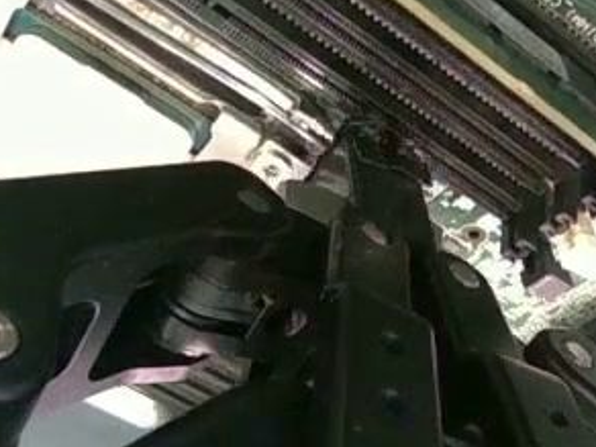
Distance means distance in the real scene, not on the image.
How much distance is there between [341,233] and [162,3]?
57 millimetres

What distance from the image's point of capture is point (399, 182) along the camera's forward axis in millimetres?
137

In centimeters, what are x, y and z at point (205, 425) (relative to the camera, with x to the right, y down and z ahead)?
(-0.9, 1.9, 7.7)

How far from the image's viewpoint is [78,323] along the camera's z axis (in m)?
0.097

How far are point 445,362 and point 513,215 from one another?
62mm

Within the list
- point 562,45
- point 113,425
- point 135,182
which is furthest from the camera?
point 113,425

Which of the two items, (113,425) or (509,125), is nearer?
(509,125)

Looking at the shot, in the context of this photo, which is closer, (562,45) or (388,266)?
(388,266)

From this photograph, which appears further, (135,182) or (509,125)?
(509,125)

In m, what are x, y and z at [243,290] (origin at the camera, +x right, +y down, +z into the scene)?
(-0.007, 0.009, 0.110)

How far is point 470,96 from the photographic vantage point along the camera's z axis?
0.480 ft

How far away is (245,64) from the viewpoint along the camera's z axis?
150 millimetres

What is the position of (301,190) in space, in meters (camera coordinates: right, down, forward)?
(0.001, -0.005, 0.133)

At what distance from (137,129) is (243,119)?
2.1 centimetres

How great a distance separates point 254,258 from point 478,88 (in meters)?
0.060

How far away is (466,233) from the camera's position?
0.173 metres

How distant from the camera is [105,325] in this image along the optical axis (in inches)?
3.98

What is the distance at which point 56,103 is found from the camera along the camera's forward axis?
0.159 m

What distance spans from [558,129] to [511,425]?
2.84 inches

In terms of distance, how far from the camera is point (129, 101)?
0.507 feet

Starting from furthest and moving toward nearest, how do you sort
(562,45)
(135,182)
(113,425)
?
(113,425) → (562,45) → (135,182)

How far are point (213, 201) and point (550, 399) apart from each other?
0.162 ft

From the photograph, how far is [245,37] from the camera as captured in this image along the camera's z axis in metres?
0.145
